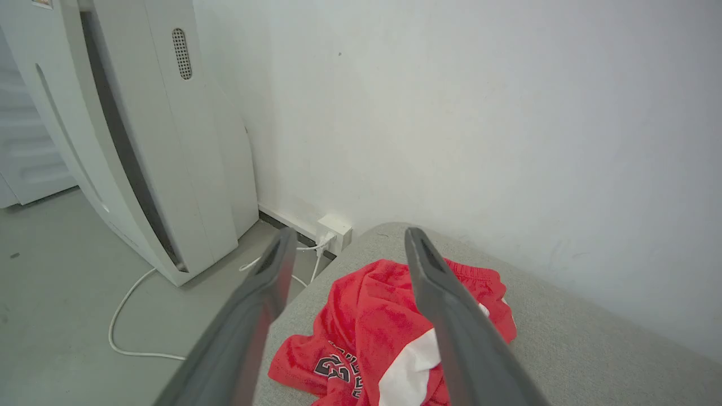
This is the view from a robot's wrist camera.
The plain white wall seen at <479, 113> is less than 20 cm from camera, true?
No
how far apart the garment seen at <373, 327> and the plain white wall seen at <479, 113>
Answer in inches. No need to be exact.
16
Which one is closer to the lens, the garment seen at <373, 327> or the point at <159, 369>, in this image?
garment seen at <373, 327>
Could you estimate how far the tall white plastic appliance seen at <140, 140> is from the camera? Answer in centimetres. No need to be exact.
50
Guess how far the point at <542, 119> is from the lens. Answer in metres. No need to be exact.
0.43
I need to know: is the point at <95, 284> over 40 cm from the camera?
Yes
